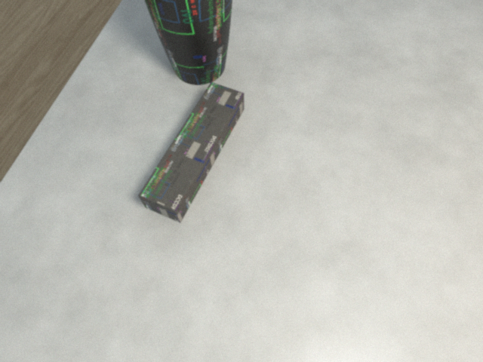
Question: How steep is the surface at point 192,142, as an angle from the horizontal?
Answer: 0 degrees

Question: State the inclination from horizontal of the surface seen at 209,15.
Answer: 86 degrees

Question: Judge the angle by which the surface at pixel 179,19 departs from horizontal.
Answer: 86 degrees

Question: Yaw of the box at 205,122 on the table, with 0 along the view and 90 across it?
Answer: 25 degrees

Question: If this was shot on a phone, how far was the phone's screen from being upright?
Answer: 62 degrees

